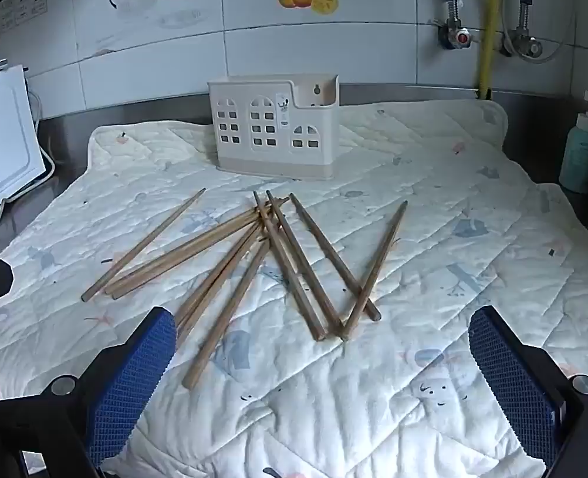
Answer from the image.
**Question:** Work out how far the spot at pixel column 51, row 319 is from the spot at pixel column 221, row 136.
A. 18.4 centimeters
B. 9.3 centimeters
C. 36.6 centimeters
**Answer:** C

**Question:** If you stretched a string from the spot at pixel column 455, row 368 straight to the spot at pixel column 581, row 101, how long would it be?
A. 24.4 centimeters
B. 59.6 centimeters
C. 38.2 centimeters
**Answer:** B

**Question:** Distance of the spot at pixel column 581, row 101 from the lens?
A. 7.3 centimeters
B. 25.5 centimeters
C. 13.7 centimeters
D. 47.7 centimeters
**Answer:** D

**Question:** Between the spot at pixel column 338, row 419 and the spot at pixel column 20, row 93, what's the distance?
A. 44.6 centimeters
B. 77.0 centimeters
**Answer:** B

